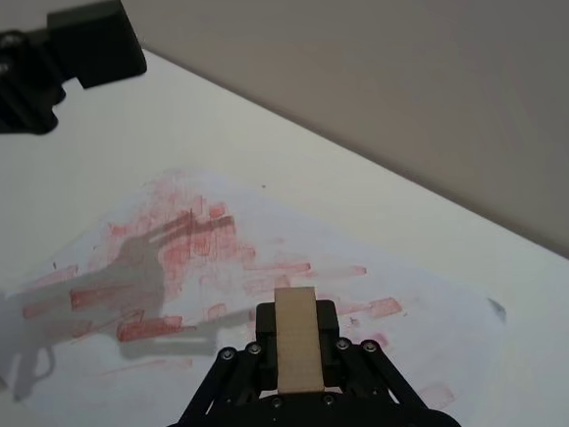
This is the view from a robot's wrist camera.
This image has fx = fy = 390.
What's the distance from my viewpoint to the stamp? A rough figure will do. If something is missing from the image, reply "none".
Around 0.15 m
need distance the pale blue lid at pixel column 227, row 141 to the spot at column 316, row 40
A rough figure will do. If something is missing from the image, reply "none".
none
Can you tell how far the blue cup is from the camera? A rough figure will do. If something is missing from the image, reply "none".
none
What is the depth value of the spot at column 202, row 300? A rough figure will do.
Around 0.26 m
